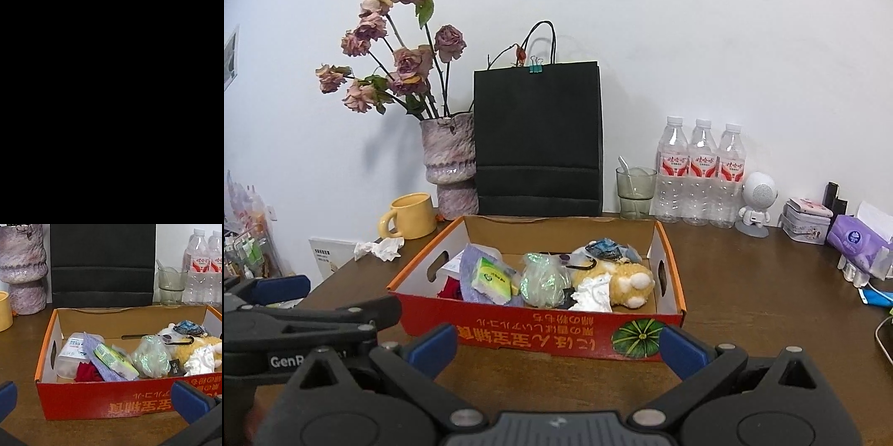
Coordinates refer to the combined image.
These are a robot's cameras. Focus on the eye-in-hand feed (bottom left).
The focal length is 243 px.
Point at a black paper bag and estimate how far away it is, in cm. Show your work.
Position in the image: (102, 245)
Opposite edges: (50, 246), (155, 246)
Apparent size = 155 − 50 = 105 px
Actual size ≈ 25.3 cm
Distance = focal length × actual size / apparent size = 243 × 25.3 / 105 = 58.6 cm
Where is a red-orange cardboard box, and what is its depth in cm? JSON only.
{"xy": [48, 342], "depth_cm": 37.8}
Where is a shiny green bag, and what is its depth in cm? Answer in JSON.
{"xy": [151, 357], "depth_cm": 36.4}
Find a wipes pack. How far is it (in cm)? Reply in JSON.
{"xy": [71, 354], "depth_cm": 38.5}
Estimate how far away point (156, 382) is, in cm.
28.3
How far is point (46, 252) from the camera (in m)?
0.647
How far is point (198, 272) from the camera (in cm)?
63.2
